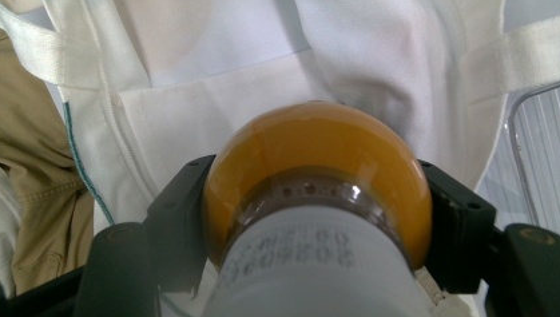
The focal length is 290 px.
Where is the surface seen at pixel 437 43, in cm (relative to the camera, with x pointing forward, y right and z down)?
(14.1, 7.7, -5.6)

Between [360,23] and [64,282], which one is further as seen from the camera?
[360,23]

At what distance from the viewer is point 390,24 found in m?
0.13

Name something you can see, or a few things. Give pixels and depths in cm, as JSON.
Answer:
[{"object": "orange bottle", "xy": [318, 178], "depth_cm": 7.2}]

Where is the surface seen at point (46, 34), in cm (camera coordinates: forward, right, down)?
(12.9, -10.5, -5.6)

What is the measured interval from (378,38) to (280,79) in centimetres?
8.6

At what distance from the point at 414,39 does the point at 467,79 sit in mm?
35

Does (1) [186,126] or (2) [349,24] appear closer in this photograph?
(2) [349,24]

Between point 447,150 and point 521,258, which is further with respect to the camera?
point 447,150

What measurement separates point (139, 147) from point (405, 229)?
0.16 m

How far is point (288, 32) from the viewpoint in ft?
0.66

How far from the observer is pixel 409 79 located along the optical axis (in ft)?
0.43

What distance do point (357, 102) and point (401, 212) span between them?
10.6cm

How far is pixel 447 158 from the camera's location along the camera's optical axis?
159 millimetres

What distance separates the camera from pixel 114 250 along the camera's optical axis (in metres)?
0.06

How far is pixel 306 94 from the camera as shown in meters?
0.21

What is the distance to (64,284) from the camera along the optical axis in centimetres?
6.6

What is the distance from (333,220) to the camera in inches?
2.41
